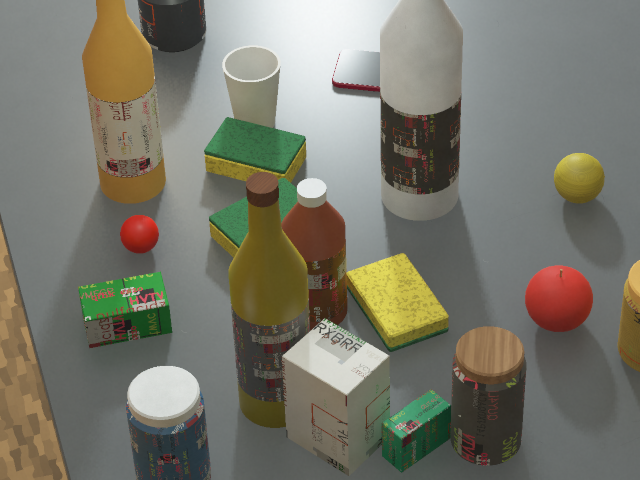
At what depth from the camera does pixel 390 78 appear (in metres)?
2.074

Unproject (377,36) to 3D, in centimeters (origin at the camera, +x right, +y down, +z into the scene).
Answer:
(7.2, -25.3, 243.9)

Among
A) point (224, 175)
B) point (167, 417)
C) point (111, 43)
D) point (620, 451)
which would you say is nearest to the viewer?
point (167, 417)

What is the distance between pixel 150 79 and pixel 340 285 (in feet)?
1.035

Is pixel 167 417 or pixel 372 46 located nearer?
pixel 167 417

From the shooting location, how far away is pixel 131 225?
7.034 feet

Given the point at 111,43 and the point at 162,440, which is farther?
the point at 111,43

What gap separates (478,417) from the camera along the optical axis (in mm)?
1885

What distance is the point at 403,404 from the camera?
2000 mm

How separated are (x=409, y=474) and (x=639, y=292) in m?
0.293

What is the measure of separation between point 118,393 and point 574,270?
1.613 ft

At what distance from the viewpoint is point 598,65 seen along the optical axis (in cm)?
238.6

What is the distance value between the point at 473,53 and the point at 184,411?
0.766 meters

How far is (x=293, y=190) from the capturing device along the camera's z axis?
2193 mm

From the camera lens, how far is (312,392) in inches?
74.37

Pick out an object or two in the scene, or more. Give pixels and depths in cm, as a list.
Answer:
- ball (139, 234): 214.1 cm
- box (125, 309): 204.8 cm

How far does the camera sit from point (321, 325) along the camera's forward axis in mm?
1916

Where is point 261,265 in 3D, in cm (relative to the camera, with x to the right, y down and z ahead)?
(-5.5, 2.4, 184.2)
